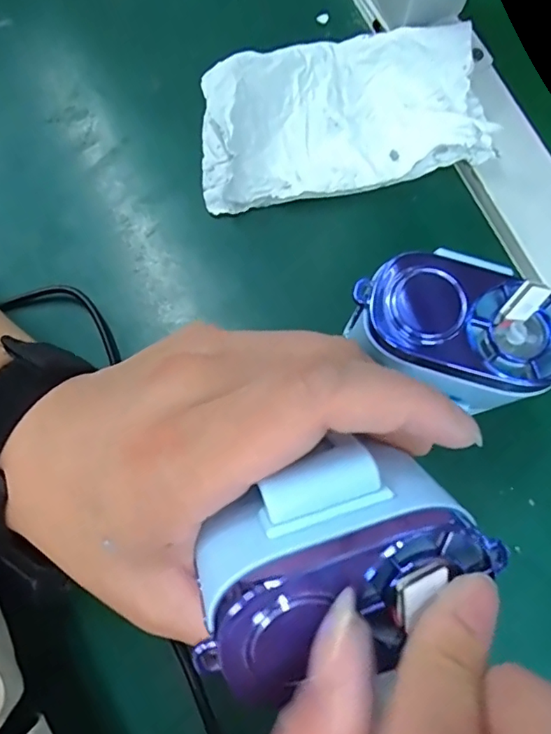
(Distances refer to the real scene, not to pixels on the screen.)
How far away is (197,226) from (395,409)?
0.175 meters

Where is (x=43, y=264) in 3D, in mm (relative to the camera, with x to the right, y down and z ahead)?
(-110, -49, 256)

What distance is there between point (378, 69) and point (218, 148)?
9.2cm

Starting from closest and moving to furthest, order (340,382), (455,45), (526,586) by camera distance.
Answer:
1. (340,382)
2. (526,586)
3. (455,45)

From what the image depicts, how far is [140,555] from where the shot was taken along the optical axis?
137mm

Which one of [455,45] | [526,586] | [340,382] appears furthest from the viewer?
[455,45]

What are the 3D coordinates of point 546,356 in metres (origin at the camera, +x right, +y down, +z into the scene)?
(0.086, -0.003, 0.172)

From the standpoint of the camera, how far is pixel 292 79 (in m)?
0.268

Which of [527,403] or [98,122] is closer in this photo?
[527,403]

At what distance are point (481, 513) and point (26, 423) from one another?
18.8cm

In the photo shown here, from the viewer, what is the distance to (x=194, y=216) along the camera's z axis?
0.266m

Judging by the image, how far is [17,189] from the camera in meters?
0.266

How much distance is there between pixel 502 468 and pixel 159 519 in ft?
0.561

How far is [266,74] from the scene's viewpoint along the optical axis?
26.1 cm

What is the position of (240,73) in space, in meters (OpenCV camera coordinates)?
(-0.016, -0.137, 0.252)

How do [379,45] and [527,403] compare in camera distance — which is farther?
[379,45]

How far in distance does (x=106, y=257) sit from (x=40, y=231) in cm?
3.3

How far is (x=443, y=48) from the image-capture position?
0.262 m

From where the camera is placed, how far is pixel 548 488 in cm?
24.2

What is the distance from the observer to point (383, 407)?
0.124m

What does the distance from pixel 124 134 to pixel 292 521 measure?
0.232 metres

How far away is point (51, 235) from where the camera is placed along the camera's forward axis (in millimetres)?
260
